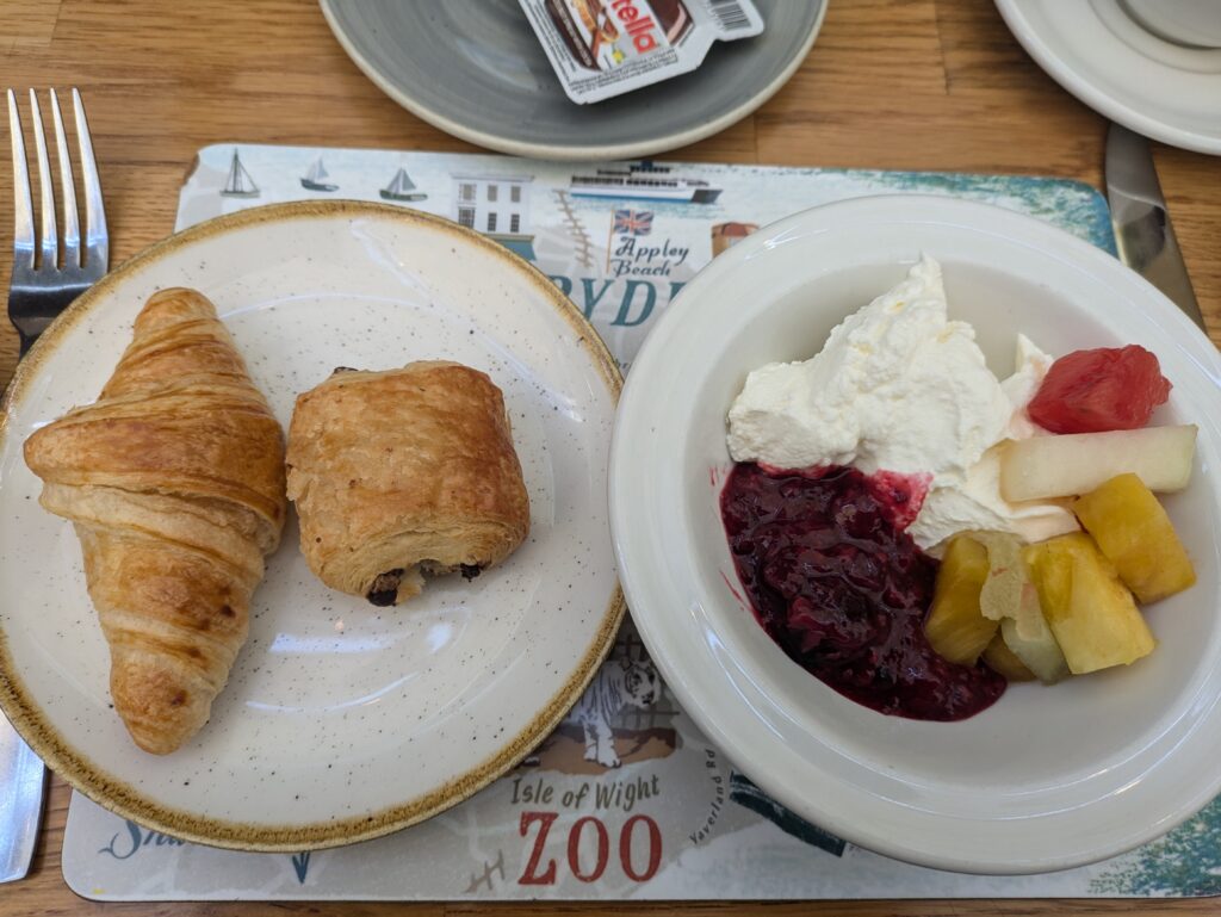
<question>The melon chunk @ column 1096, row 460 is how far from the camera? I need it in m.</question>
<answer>Around 0.219 meters.</answer>
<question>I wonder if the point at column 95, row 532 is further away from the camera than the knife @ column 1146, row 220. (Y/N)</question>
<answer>N</answer>
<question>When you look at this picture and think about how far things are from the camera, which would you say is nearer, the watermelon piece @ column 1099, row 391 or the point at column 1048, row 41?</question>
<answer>The watermelon piece @ column 1099, row 391.</answer>
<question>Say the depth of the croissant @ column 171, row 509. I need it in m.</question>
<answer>The camera is 0.242 meters from the croissant @ column 171, row 509.</answer>
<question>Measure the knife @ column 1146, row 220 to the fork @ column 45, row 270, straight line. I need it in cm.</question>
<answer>About 35.3 centimeters.</answer>
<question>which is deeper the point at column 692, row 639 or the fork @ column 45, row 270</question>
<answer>That's the fork @ column 45, row 270.</answer>
